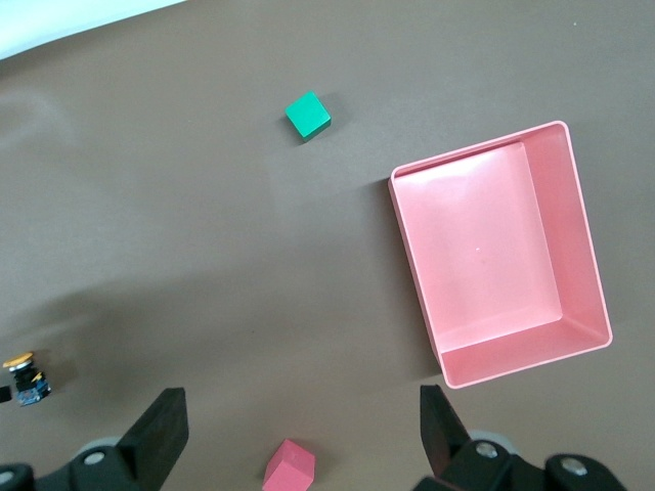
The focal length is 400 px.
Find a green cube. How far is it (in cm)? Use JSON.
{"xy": [307, 114], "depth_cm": 56.7}
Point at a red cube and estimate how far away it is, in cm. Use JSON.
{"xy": [291, 469], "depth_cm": 61.7}
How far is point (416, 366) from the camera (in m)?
0.660
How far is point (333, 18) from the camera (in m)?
0.592
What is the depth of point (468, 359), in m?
0.614
